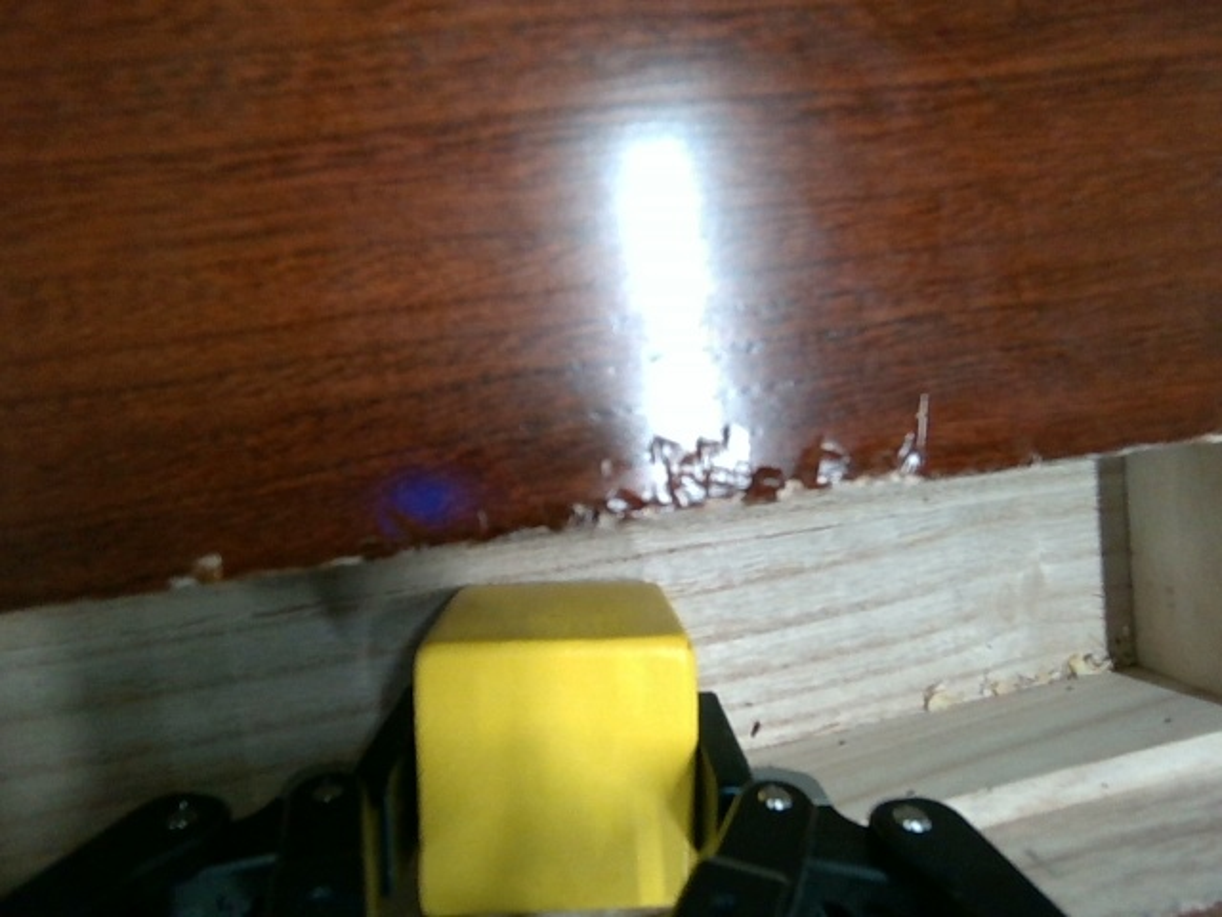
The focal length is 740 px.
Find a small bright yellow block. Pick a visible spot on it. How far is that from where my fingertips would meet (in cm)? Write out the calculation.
Where the fingertips would meet: pixel (567, 730), depth: about 16.4 cm
Small bright yellow block: pixel (552, 734), depth: about 13.1 cm
Forward = object depth - fingertip depth = 13.1 - 16.4 = -3.3 cm
Right of the fingertips: about 0.0 cm
Down from the fingertips: about -1.1 cm
Straight-line distance = sqrt(forward^2 + right^2 + down^2) = sqrt((-3.3)^2 + 0.0^2 + (-1.1)^2) = 3.5 cm
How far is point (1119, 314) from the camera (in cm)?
10.8
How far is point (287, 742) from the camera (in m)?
0.17
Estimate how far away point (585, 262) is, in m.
0.09
